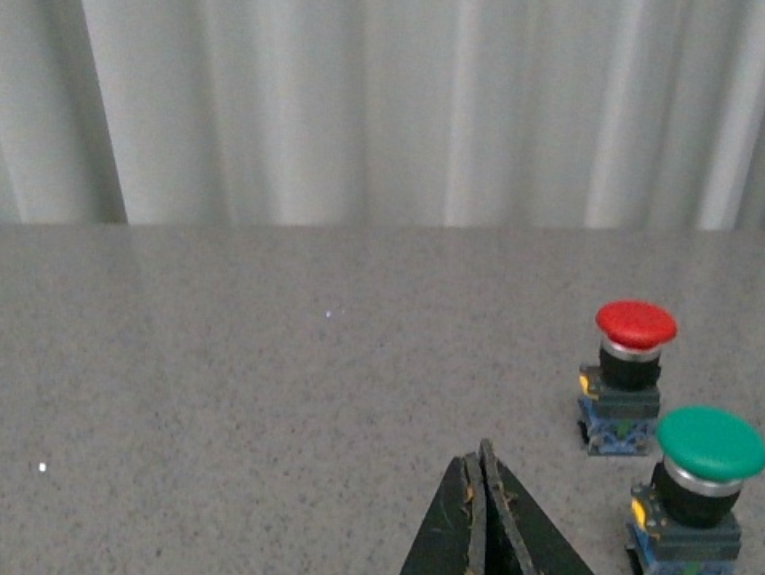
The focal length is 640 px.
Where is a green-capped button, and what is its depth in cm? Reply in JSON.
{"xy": [706, 439], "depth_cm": 23.4}
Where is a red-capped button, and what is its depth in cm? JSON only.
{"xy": [636, 324], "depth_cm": 31.0}
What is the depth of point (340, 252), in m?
0.599
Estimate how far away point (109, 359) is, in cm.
42.9
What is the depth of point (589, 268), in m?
0.566
